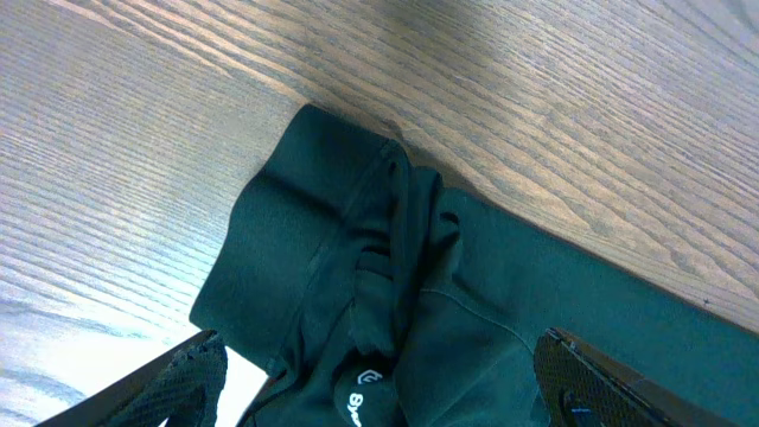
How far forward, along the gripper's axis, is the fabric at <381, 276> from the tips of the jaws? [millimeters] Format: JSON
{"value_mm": 142}
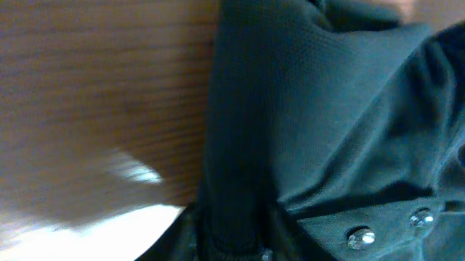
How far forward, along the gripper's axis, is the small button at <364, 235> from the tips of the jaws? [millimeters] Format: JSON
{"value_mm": 20}
